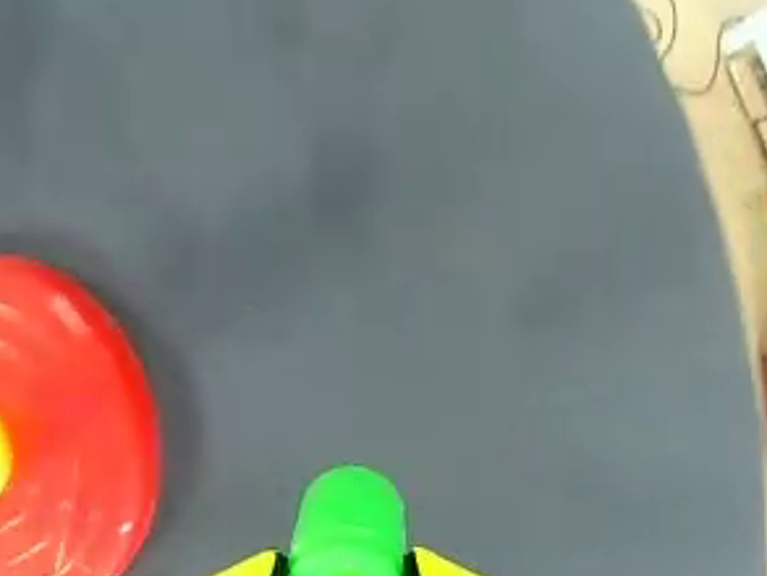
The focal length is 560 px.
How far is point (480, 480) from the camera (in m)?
0.252
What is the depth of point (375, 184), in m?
0.238
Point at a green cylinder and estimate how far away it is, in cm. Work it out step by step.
Position in the image: (352, 517)
Edges: (290, 554), (403, 560)
Apparent size = sqrt((403 - 290)^2 + (560 - 554)^2) = 113 px
Physical size: about 2.3 cm
Distance from the camera = focal length * physical size / apparent size = 560 * 2.3 / 113 = 11.4 cm
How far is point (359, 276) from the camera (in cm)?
24.0
